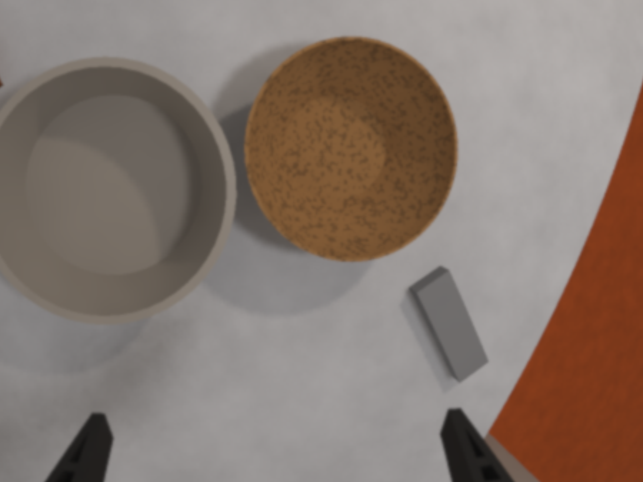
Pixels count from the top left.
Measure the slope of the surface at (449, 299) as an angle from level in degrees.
0°
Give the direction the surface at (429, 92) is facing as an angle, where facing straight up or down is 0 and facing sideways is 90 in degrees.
66°
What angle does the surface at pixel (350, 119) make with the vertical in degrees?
90°
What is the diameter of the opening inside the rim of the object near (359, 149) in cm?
10.9 cm
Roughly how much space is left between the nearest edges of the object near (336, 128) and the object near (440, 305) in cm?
5.2 cm
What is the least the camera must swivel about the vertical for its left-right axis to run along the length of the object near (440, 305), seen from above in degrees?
60°
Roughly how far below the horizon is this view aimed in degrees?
71°
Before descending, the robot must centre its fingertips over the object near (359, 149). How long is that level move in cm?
9.5 cm
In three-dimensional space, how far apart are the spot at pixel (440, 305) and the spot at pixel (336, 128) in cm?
12.7 cm
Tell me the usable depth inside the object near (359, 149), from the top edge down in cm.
3.7 cm
